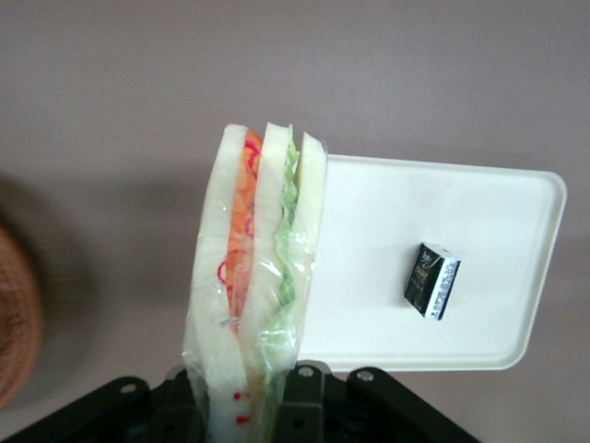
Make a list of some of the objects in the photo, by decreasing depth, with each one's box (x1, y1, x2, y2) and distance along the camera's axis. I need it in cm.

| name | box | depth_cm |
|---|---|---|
| white tray | [299, 155, 566, 371] | 43.9 |
| small black box | [405, 244, 461, 320] | 39.8 |
| brown wicker basket | [0, 224, 43, 408] | 34.6 |

